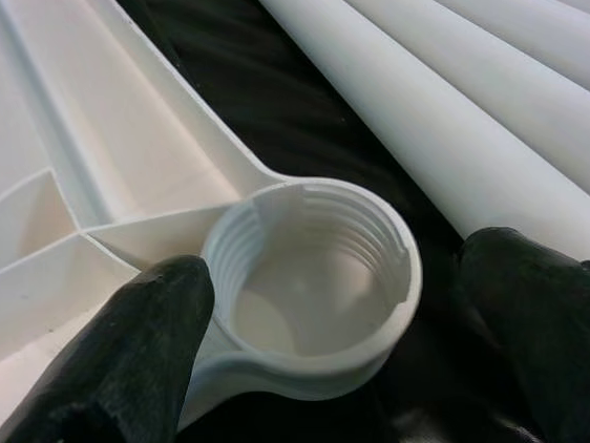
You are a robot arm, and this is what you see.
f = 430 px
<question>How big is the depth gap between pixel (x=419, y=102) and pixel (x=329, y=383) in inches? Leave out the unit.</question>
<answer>2.2</answer>
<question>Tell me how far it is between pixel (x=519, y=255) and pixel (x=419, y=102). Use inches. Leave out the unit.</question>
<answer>3.3</answer>
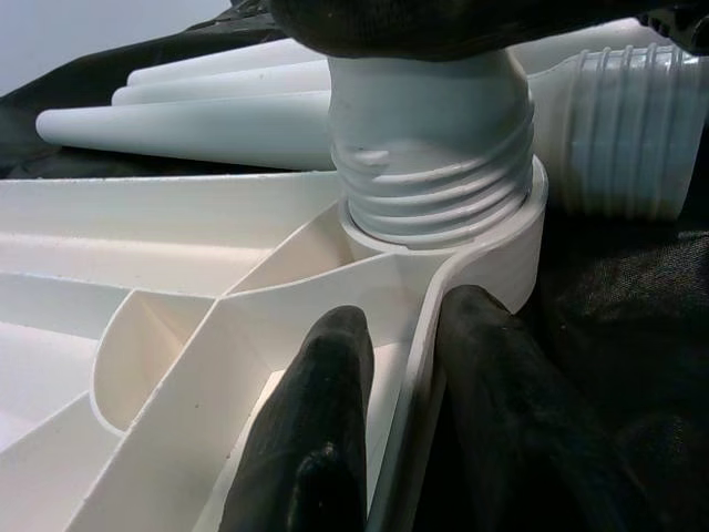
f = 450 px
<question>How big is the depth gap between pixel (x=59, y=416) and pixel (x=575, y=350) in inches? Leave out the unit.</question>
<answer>1.0</answer>
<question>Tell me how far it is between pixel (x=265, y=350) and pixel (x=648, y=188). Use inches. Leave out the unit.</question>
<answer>4.9</answer>
